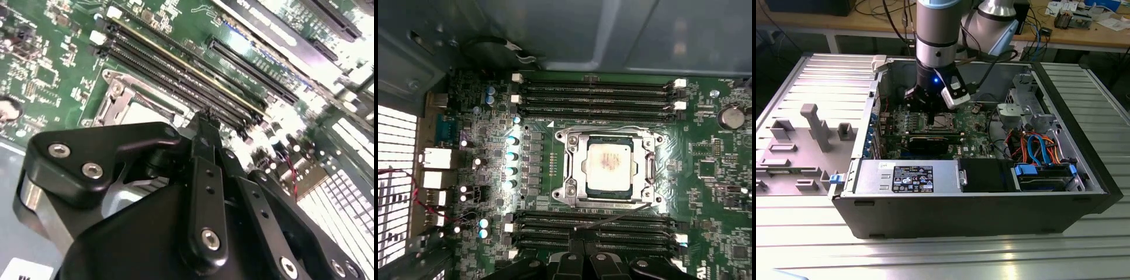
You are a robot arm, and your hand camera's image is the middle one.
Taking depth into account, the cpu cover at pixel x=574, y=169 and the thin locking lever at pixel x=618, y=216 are 58 mm apart.
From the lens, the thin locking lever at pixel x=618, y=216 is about 211 mm away.
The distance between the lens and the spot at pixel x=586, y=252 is 117 mm.
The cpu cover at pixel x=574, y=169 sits 212 mm from the camera.
